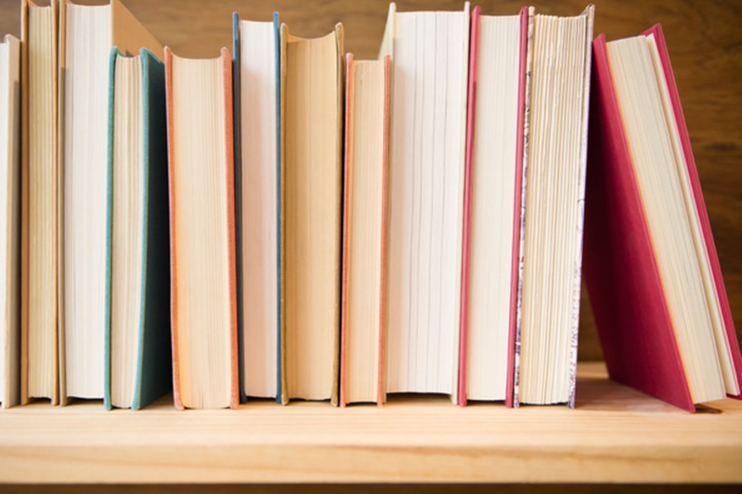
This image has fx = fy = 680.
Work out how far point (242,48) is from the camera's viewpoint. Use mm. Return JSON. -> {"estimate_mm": 367}
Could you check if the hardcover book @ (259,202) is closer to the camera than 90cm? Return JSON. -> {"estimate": true}
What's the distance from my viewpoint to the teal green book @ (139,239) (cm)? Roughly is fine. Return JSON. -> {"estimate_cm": 36}
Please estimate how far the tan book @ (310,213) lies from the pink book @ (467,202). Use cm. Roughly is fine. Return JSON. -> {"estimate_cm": 9}
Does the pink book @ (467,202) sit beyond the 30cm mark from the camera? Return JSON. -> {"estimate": true}
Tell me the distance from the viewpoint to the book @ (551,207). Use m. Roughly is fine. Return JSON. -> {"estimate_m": 0.37}
